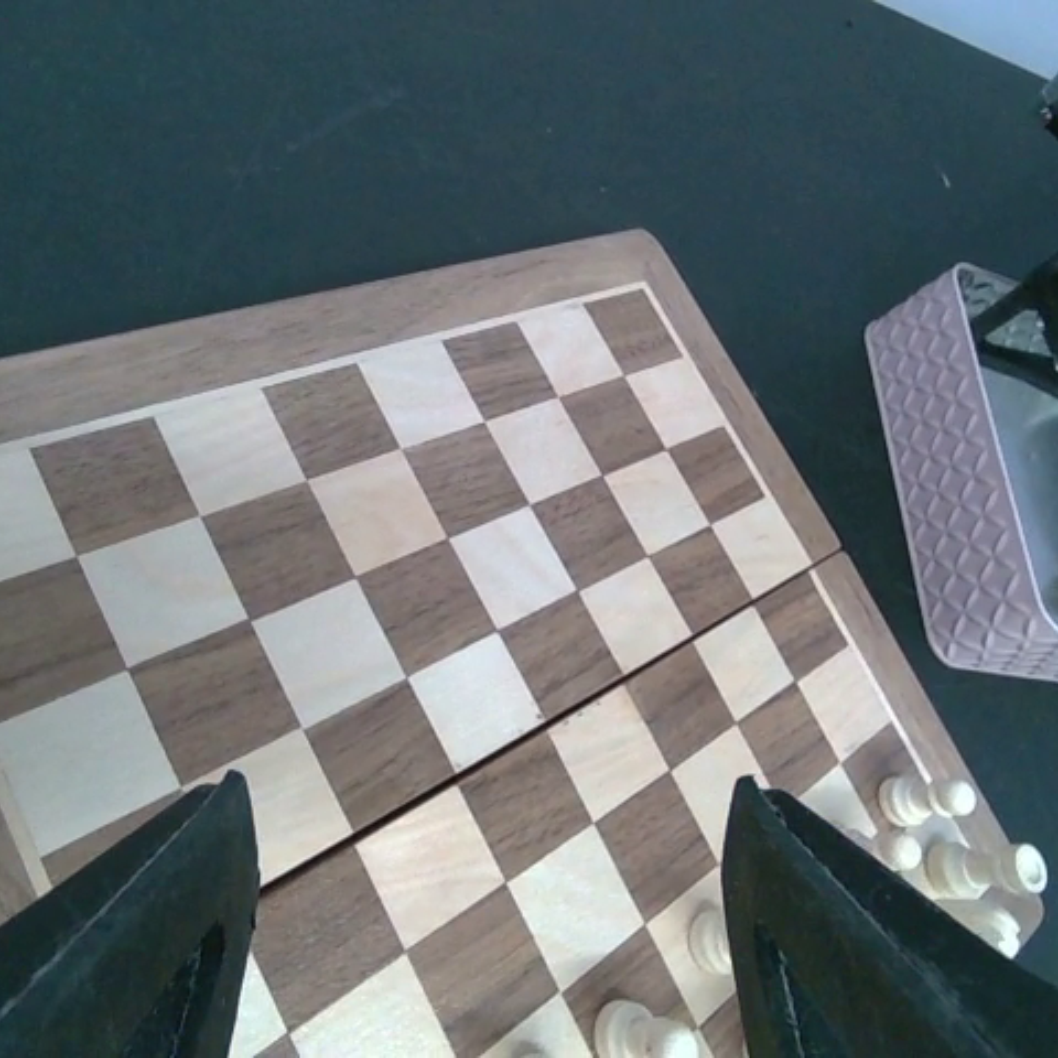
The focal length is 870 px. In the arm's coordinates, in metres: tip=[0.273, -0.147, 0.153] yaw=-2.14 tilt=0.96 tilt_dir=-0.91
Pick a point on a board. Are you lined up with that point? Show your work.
Board: pixel (477, 926)
Where the gripper would land if it went straight down: (266, 882)
Offset right in the picture ≈ 0.053 m
Offset up in the picture ≈ -0.008 m
Picture right, in the arm's axes = (cos(yaw), sin(yaw)) = (cos(-2.14), sin(-2.14)) = (-0.539, -0.842)
Picture up, in the arm's axes = (-sin(yaw), cos(yaw)) = (0.842, -0.539)
Move = offset right × picture right + offset up × picture up = 0.053 × (-0.539, -0.842) + (-0.008) × (0.842, -0.539) = (-0.035, -0.040) m
Goal = tip + move = (0.273, -0.147) + (-0.035, -0.040) = (0.238, -0.187) m
Length of the move = √((-0.035)² + (-0.040)²) = 0.053 m
Lined up (within 0.02 m)? 0.053 ≥ 0.02, so no
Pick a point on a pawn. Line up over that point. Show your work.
Pawn: pixel (909, 799)
Where the gripper would land if it went straight down: (266, 882)
Offset right in the picture ≈ 0.197 m
Offset up in the picture ≈ 0.031 m
Picture right, in the arm's axes = (cos(yaw), sin(yaw)) = (cos(-2.14), sin(-2.14)) = (-0.539, -0.842)
Picture up, in the arm's axes = (-sin(yaw), cos(yaw)) = (0.842, -0.539)
Move = offset right × picture right + offset up × picture up = 0.197 × (-0.539, -0.842) + 0.031 × (0.842, -0.539) = (-0.080, -0.183) m
Goal = tip + move = (0.273, -0.147) + (-0.080, -0.183) = (0.193, -0.330) m
Length of the move = √((-0.080)² + (-0.183)²) = 0.200 m
Lined up before moving (within 0.02 m)? 0.200 ≥ 0.02, so no
